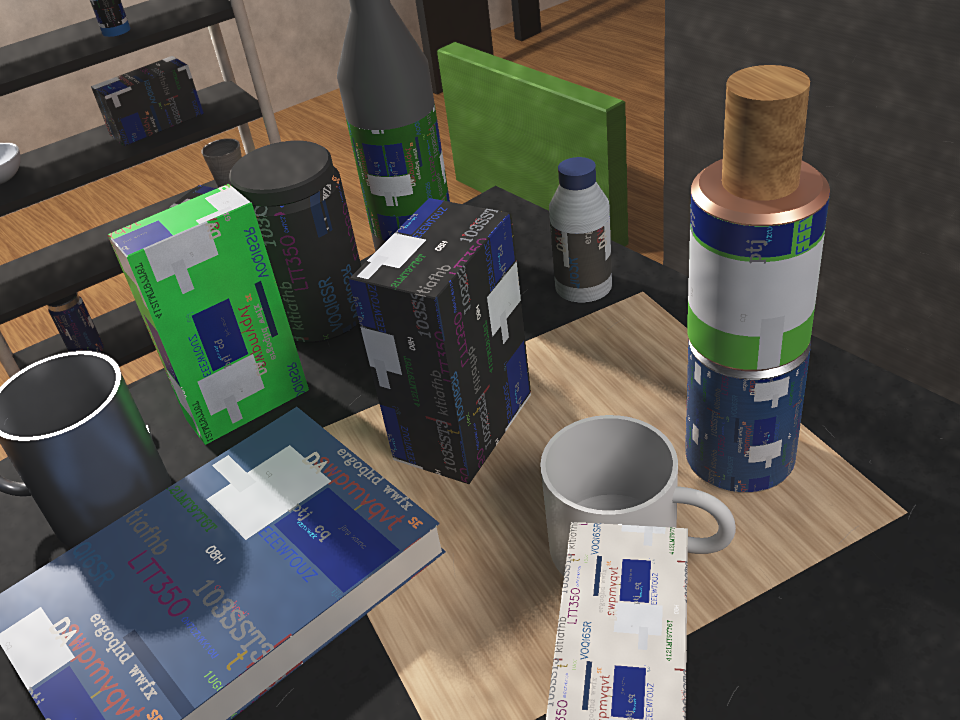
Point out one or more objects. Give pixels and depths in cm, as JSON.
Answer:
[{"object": "jar", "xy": [304, 234], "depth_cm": 76.2}, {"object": "box", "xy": [445, 336], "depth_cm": 60.5}]

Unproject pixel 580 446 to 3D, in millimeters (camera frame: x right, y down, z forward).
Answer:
(65, 56, 628)

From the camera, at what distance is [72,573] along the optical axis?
0.63m

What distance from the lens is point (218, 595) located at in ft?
1.98

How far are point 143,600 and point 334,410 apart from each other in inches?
8.51

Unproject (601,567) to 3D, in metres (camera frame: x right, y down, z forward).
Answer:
(0.066, 0.112, 0.528)

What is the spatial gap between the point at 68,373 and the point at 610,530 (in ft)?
1.31

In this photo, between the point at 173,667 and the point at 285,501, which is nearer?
the point at 173,667

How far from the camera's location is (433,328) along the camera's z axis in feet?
1.97

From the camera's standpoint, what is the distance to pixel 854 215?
3.358 feet

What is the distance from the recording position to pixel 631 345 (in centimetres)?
78.4

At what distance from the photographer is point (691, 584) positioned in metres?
0.60

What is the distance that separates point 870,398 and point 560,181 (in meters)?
0.29

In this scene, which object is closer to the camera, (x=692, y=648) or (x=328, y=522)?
(x=692, y=648)

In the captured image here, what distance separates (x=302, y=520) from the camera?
0.64m

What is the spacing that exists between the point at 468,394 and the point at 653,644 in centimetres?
22.4

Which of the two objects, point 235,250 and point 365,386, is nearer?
point 235,250

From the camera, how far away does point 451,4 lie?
301.6 centimetres
